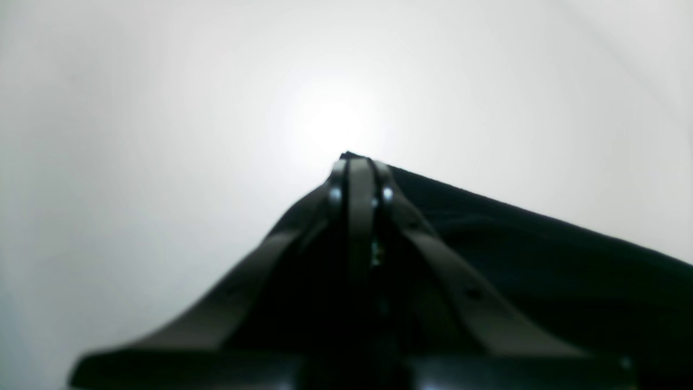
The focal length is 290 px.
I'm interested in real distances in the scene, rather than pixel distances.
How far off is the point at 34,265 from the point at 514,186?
28.5 cm

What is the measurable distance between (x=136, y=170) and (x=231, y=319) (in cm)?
16.2

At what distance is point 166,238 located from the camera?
0.540ft

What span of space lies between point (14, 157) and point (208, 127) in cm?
11.3

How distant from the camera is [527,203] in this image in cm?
19.2

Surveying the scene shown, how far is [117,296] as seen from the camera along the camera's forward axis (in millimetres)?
156

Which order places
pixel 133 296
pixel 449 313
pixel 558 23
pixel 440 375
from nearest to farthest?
pixel 440 375, pixel 449 313, pixel 133 296, pixel 558 23

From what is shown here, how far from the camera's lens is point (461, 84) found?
0.205 metres

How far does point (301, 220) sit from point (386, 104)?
0.132 metres

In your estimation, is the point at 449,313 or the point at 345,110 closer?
the point at 449,313

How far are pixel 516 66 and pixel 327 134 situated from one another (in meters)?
0.148

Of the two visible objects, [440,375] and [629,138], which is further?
[629,138]

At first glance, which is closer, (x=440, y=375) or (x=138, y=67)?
(x=440, y=375)

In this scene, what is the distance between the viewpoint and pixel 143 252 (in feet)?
0.532

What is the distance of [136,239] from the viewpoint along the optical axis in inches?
6.44

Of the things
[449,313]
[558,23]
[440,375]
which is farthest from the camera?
[558,23]

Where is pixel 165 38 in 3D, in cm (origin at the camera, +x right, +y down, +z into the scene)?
(-12.4, -10.6, 19.4)

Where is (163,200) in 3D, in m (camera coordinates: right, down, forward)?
(-0.109, 0.001, 0.169)

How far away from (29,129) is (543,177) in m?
0.326

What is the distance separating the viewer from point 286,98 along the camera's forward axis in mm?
190

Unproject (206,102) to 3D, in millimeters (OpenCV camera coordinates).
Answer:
(-92, -61, 185)

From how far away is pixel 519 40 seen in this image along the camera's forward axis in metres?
0.217

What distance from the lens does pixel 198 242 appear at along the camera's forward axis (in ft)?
0.543
